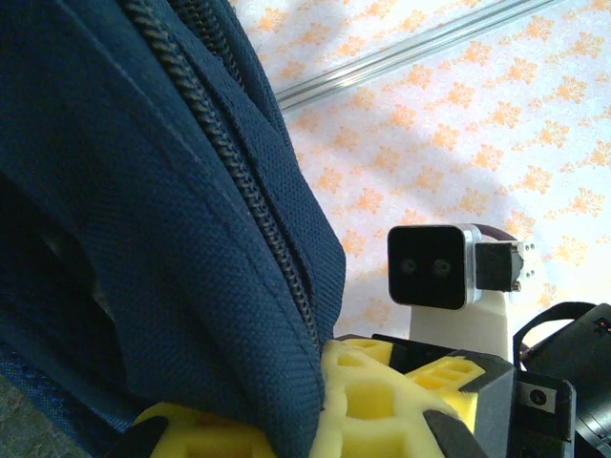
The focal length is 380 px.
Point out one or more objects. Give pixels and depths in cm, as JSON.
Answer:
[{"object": "zipper", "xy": [259, 219], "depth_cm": 6.8}]

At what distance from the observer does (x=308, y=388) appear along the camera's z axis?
0.064 m

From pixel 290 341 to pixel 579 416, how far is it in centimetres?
21.3

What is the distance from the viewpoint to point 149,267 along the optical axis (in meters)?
0.062

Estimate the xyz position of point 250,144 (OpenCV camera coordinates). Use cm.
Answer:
(-0.9, -1.6, 7.1)

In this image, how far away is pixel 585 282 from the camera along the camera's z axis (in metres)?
0.655

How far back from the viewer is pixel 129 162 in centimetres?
5.5

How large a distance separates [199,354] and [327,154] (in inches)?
29.88

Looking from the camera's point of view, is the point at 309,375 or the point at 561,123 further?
the point at 561,123

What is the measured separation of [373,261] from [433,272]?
56.1cm

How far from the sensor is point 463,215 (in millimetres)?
717

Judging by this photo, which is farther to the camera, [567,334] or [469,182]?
[469,182]

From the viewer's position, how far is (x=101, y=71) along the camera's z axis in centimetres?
5.3

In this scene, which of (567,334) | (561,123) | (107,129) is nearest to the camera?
(107,129)

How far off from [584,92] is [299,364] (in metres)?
0.877

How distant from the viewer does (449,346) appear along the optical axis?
18.9 cm

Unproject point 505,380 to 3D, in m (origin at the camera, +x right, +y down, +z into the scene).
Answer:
(0.073, 0.053, 0.132)

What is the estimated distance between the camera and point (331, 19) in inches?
25.50
